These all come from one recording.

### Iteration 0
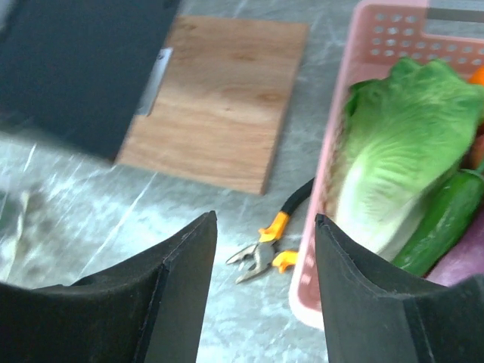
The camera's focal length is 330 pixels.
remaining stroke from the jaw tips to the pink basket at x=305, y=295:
0.009 meters

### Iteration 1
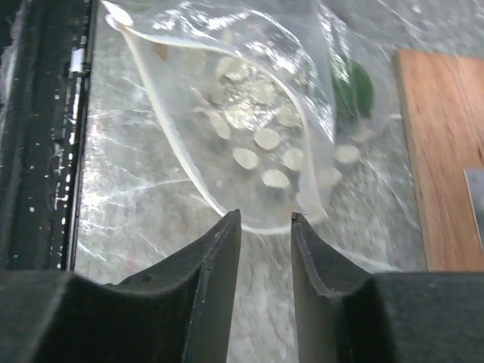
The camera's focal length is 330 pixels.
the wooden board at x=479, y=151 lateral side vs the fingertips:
right
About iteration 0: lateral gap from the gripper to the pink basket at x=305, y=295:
right: 0.027 meters
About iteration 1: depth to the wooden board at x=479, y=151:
0.419 meters
